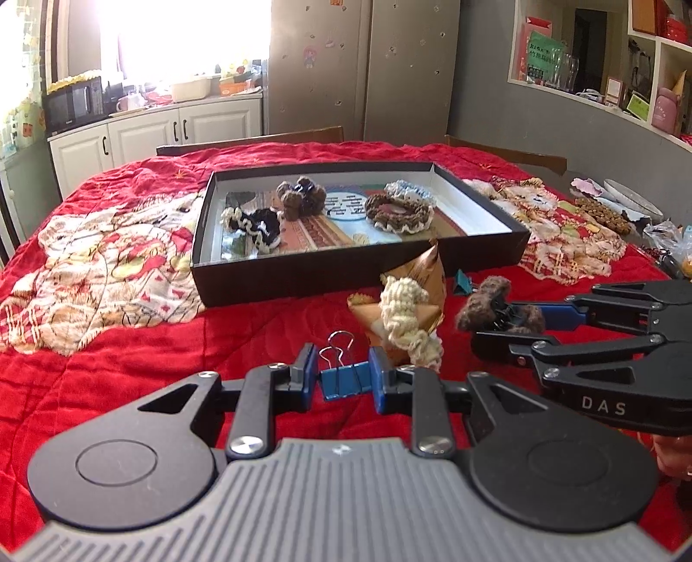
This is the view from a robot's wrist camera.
1. which one is more distant point column 427, row 264 or point column 425, row 154
Point column 425, row 154
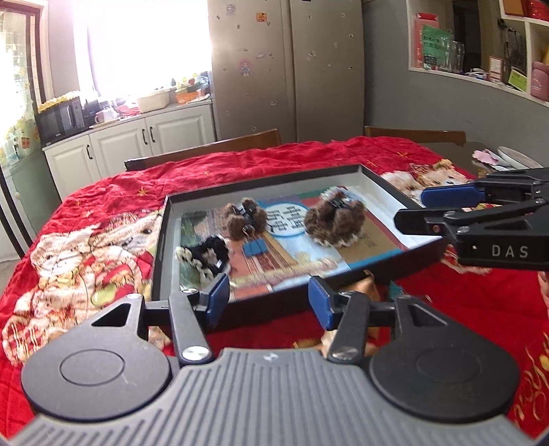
2. which one is more distant point column 219, row 144 or point column 235, row 15
Point column 235, row 15
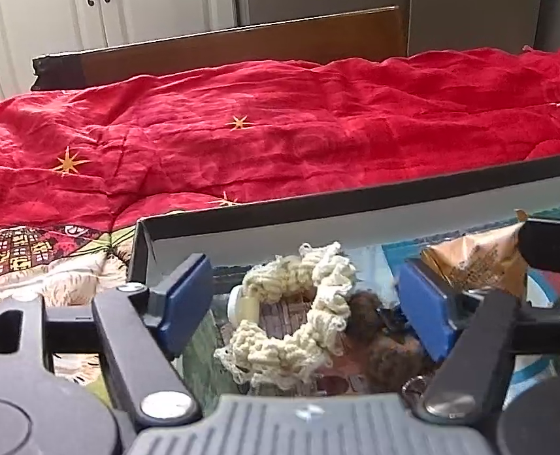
3. which one is more distant point column 106, row 165 or point column 264, row 240
Point column 106, row 165
